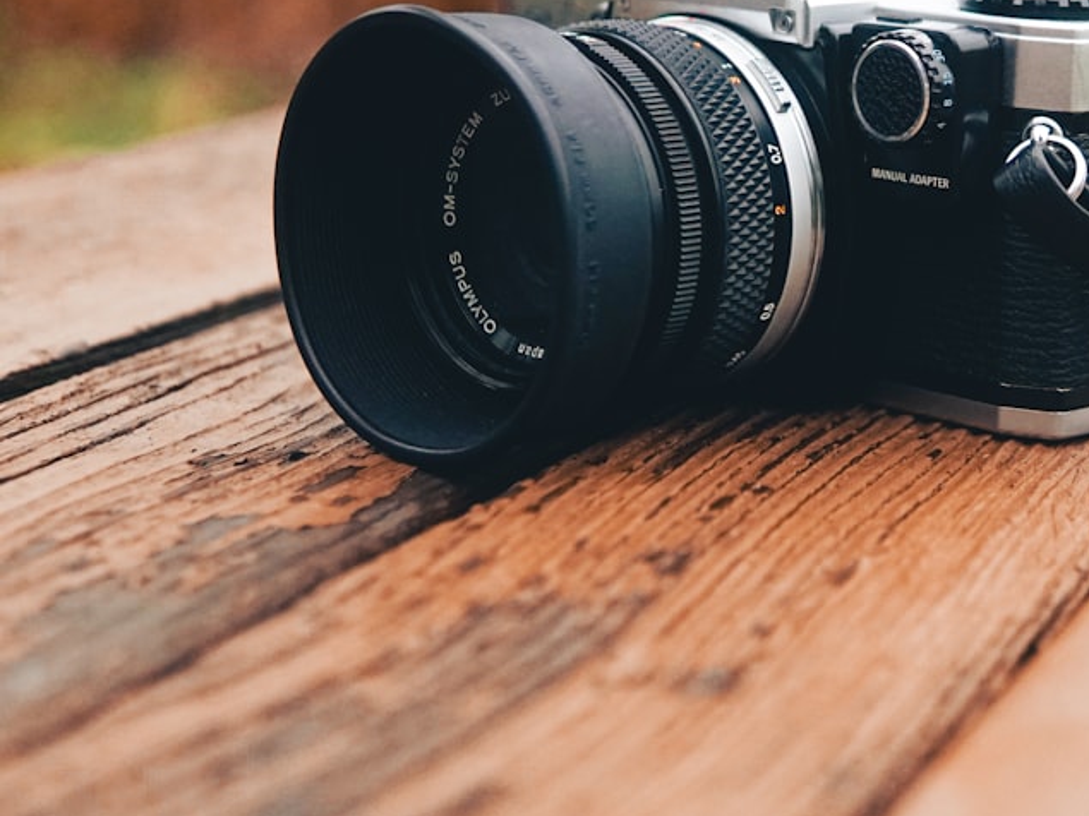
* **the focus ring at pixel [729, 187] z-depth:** 43 centimeters
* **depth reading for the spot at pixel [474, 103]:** 46 centimeters
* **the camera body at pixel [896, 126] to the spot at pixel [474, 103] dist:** 7 centimeters
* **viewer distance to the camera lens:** 45 centimeters
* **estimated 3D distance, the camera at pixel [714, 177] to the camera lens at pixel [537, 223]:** 4 centimeters
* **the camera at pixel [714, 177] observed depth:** 43 centimeters
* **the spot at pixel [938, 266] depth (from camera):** 46 centimeters
